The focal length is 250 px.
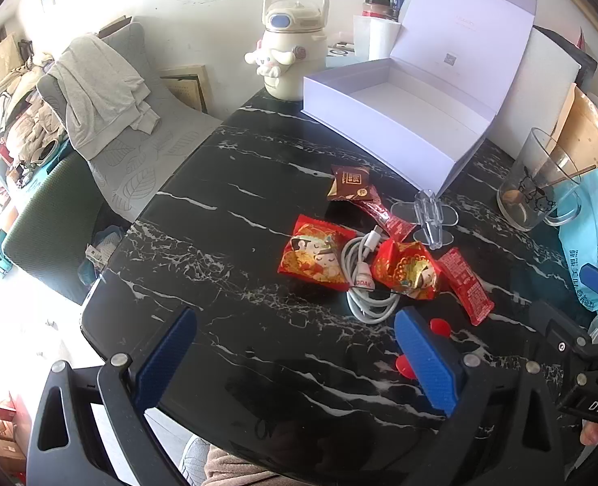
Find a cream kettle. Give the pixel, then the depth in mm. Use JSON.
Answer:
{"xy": [293, 41], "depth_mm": 243}

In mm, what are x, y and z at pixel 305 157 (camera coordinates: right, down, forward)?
(8, -98, 274)

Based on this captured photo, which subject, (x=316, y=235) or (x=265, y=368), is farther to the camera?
(x=316, y=235)

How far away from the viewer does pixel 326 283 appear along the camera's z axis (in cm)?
17.7

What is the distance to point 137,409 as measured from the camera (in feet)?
0.158

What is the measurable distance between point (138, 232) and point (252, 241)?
0.130 m

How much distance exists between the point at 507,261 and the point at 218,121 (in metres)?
0.907

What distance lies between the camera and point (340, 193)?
0.228 meters

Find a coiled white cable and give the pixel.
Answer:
(366, 273)

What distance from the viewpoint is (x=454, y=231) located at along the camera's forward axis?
22.3 cm

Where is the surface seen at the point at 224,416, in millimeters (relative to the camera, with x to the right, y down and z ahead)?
(-54, 129, 146)

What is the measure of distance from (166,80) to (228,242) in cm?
97.4

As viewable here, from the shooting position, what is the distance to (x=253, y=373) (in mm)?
164

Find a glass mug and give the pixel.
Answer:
[538,179]

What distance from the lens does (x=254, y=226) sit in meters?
0.228

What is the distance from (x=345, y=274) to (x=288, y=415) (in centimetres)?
11.4

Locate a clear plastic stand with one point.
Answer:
(427, 216)

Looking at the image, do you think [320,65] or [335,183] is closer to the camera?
[335,183]

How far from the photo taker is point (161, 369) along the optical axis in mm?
74

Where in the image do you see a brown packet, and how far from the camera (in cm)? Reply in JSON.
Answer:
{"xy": [350, 181], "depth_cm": 23.4}

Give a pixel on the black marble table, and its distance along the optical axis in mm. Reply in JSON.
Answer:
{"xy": [224, 224], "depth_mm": 229}

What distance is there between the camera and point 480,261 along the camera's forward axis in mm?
205

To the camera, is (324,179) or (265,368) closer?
(265,368)
